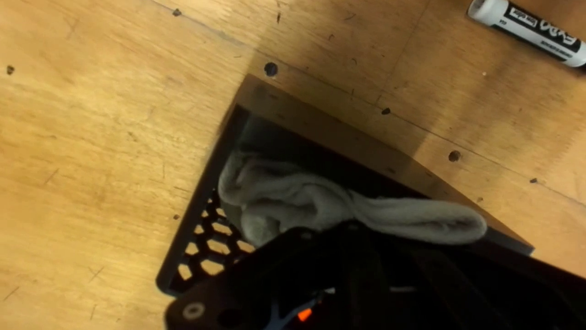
Q1. How far does the camera sit from the surface at (42, 106), in centimetres? Roughly is fine. Number only.
A1. 23

Q2. Guess how far the surface at (192, 16) is from the lens. (Unit: centimetres) Roughly is fine. Number only.
A2. 22

Q3. Depth comparison between the surface at (192, 305) and the surface at (552, 19): which is farther?
A3. surface at (552, 19)

Q4. Please tell me the depth of the surface at (23, 241) as seen from the camera. (Unit: centimetres) Roughly is fine. Number only.
A4. 26

Q5. What's the distance from my viewpoint to the surface at (500, 178), in centimetres? Roughly is fine. Number only.
A5. 28

Q6. For this image, determine the depth of the surface at (50, 112). (Unit: centimetres) Roughly is fine. Number only.
A6. 23

